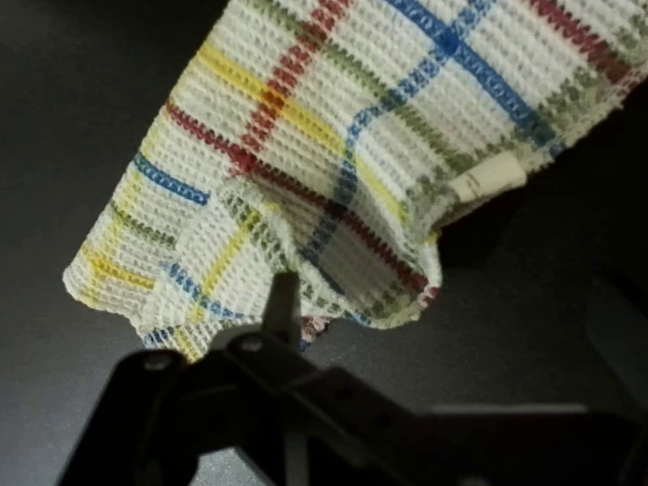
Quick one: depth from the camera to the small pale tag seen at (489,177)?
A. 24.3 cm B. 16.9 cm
B
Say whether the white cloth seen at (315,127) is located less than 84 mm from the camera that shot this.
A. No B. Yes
A
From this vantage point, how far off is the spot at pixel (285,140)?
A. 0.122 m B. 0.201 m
B
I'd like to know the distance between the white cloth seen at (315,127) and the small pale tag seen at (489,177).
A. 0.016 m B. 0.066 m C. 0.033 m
B
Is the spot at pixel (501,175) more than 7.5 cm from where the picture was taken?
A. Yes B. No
A
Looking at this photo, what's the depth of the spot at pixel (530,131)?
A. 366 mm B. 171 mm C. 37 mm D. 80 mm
B
